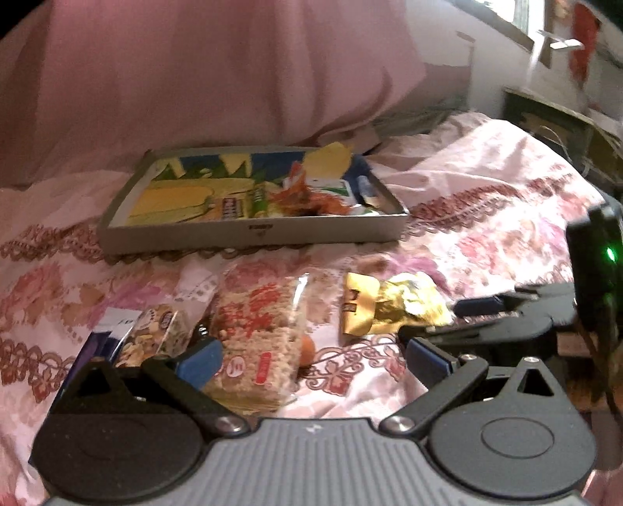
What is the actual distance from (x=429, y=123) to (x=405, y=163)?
28.0 centimetres

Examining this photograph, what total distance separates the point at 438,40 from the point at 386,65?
369 millimetres

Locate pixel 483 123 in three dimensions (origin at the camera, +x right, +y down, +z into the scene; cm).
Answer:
(40.0, -34.9, 53.7)

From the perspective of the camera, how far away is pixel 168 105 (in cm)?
46.7

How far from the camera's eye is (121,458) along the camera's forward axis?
4.0 cm

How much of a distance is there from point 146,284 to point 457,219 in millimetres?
406

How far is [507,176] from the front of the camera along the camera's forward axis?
44.8 centimetres

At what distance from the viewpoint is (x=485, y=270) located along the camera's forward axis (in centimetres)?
31.3

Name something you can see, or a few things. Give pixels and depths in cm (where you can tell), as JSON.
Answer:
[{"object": "clear rice-cracker packet", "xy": [257, 335]}, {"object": "gold packet", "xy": [389, 308], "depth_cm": 24.0}, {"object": "nut packet", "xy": [156, 335], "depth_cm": 17.8}, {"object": "grey tray", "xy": [253, 230], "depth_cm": 27.7}, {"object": "dark blue box", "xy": [90, 350], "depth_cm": 16.7}]

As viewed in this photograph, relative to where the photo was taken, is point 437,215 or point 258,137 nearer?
point 437,215

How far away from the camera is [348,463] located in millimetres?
48

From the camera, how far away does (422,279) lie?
26.7 cm

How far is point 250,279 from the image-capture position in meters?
0.269

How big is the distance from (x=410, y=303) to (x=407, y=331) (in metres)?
0.039

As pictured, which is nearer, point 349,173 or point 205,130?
point 349,173

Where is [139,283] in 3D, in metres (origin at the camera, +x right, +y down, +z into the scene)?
(-0.172, 0.013, 0.246)

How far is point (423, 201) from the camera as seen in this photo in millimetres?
380

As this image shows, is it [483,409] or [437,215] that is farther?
[437,215]
